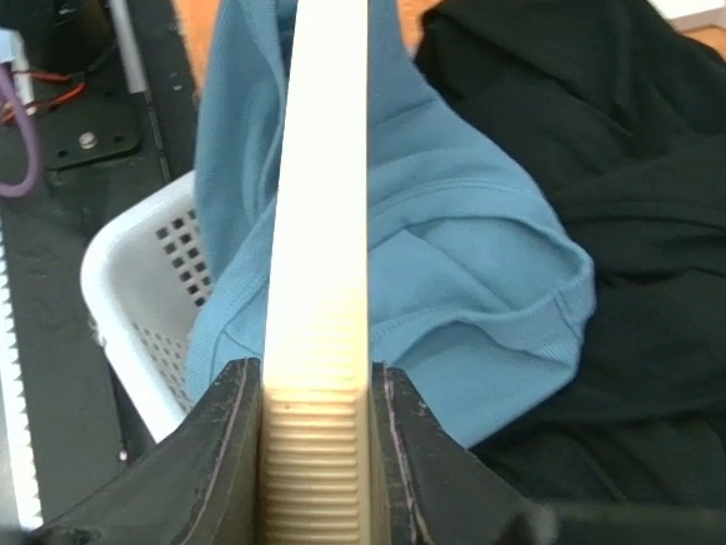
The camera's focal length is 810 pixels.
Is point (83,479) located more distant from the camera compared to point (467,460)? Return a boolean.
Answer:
True
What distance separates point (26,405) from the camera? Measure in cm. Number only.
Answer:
49
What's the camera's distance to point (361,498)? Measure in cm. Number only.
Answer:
12
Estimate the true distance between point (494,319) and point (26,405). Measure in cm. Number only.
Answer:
30
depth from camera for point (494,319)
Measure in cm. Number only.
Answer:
35
